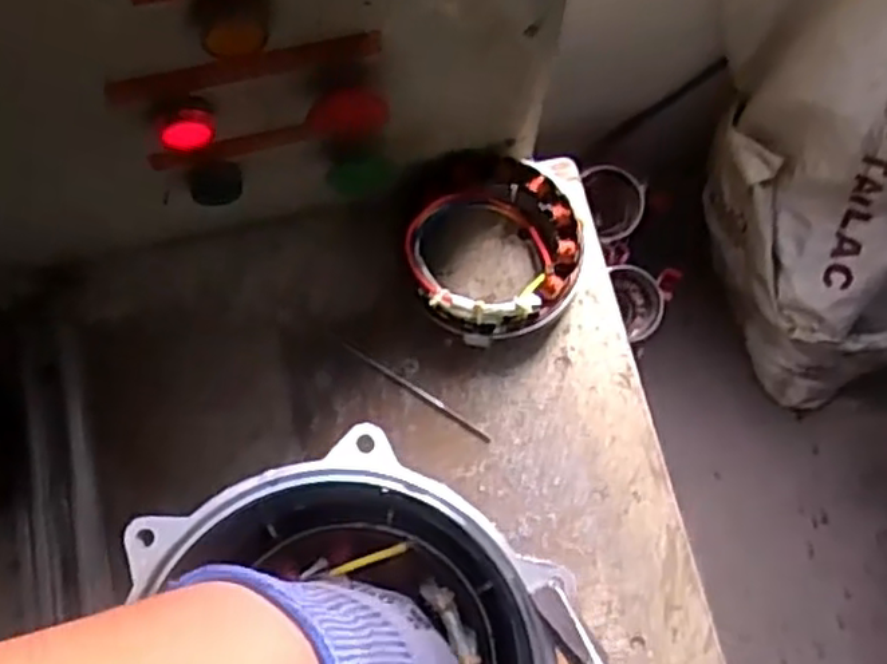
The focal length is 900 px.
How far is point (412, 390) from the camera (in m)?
0.559
